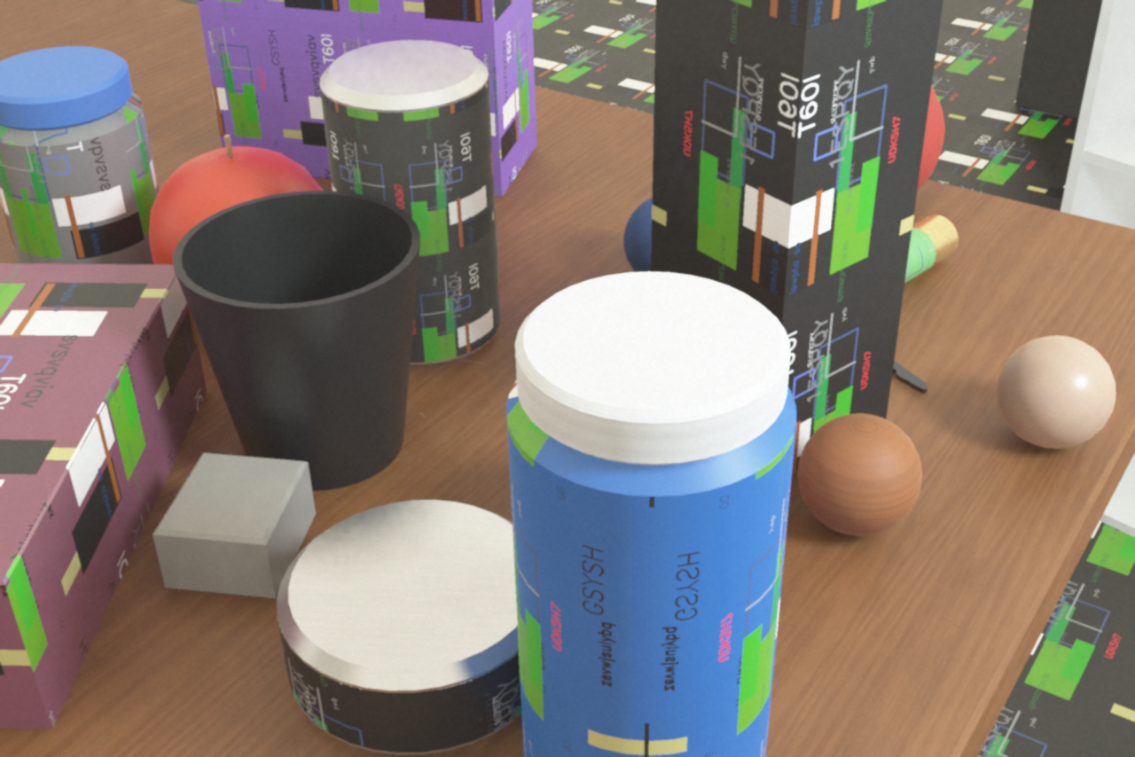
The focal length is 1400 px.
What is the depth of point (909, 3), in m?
0.448
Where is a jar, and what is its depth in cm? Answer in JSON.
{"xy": [74, 159], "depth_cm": 60.0}
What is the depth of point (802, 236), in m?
0.466
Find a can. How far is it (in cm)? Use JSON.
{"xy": [405, 628], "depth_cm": 41.3}
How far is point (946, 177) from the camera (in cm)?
269.9
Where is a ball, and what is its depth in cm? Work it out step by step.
Location: (859, 474)
Endpoints: (815, 430), (903, 518)
Size in pixels = √((903 - 815)² + (518 - 430)²) = 124 px
Real size ≈ 4.2 cm
Distance = focal length · real size / size in pixels = 1400 · 4.2 / 124 = 47.4 cm
